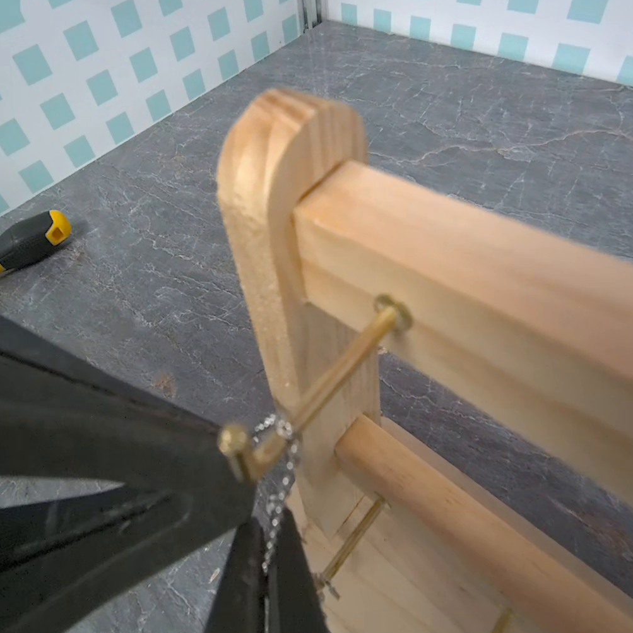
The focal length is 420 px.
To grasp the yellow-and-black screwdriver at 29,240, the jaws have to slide left.
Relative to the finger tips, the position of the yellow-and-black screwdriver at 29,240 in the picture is higher.
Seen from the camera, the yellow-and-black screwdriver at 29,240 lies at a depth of 0.368 m.
